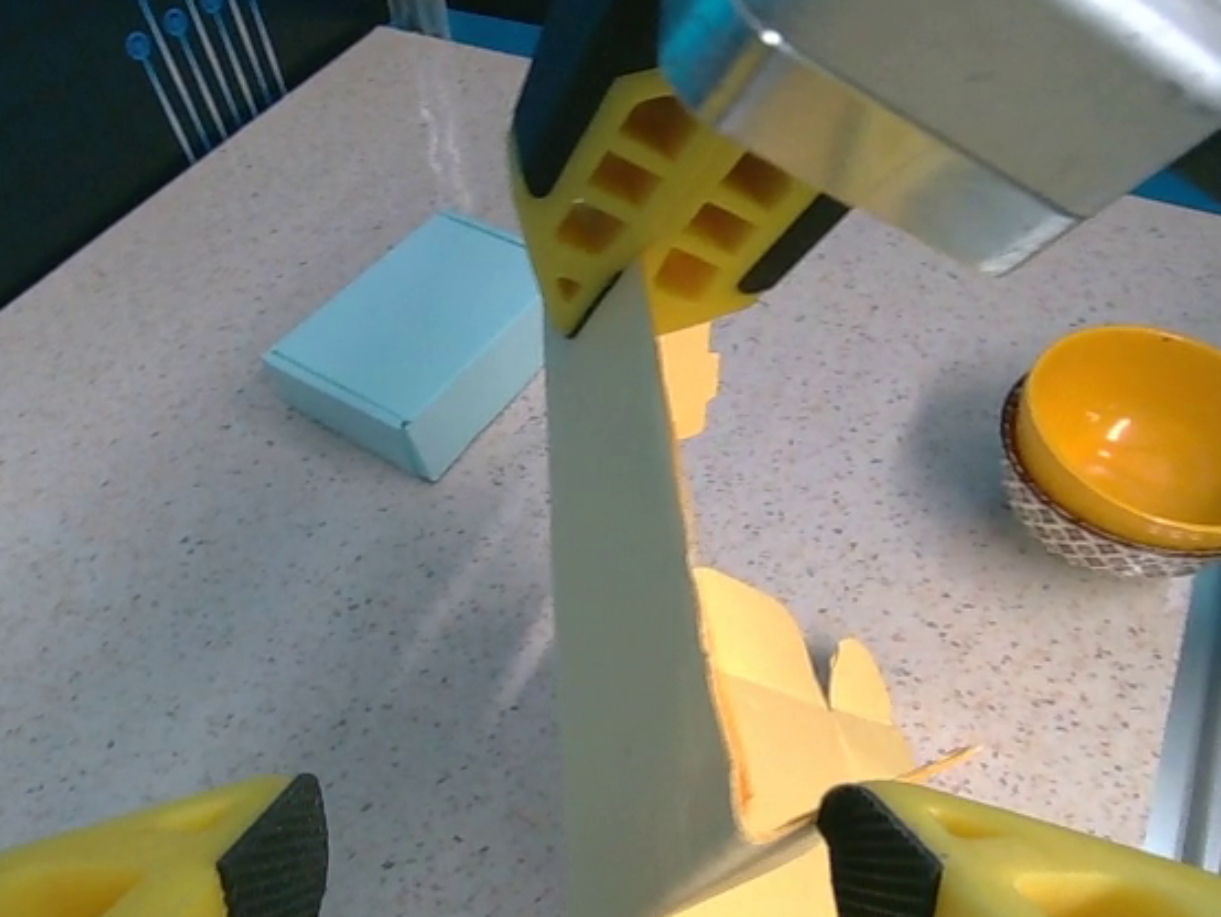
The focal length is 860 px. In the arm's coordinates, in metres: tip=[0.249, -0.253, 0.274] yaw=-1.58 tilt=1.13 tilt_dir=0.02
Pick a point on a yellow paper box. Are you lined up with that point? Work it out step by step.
Yellow paper box: pixel (706, 741)
Spot straight below the gripper: (587, 871)
Error right in the picture ~ 0.014 m
Error up in the picture ~ 0.006 m
Picture right, in the arm's axes = (cos(yaw), sin(yaw)) = (cos(-1.58), sin(-1.58)) = (-0.009, -1.000)
Picture up, in the arm's axes = (-sin(yaw), cos(yaw)) = (1.000, -0.009)
Move = error right * picture right + error up * picture up = 0.014 * (-0.009, -1.000) + 0.006 * (1.000, -0.009) = (0.006, -0.014) m
Goal = tip + move = (0.249, -0.253) + (0.006, -0.014) = (0.255, -0.267) m
Length of the move = sqrt(0.006**2 + (-0.014)**2) = 0.015 m
Lined up (within 0.02 m)? 0.015 < 0.02, so yes
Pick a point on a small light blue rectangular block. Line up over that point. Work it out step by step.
Small light blue rectangular block: pixel (426, 344)
Spot straight below the gripper: (587, 871)
Error right in the picture ~ -0.096 m
Error up in the picture ~ 0.319 m
Picture right, in the arm's axes = (cos(yaw), sin(yaw)) = (cos(-1.58), sin(-1.58)) = (-0.009, -1.000)
Picture up, in the arm's axes = (-sin(yaw), cos(yaw)) = (1.000, -0.009)
Move = error right * picture right + error up * picture up = -0.096 * (-0.009, -1.000) + 0.319 * (1.000, -0.009) = (0.320, 0.093) m
Goal = tip + move = (0.249, -0.253) + (0.320, 0.093) = (0.569, -0.160) m
Length of the move = sqrt(0.320**2 + 0.093**2) = 0.333 m
Already lined up (within 0.02 m)? 0.333 >= 0.02, so no
